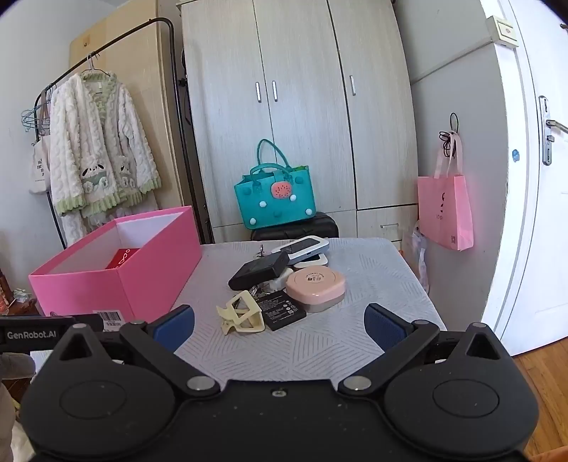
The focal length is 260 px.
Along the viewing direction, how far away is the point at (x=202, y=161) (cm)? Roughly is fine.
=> around 114 cm
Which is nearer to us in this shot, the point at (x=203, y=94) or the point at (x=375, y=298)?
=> the point at (x=375, y=298)
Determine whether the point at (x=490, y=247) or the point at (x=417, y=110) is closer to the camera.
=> the point at (x=490, y=247)
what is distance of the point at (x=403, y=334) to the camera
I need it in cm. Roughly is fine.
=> around 9 cm
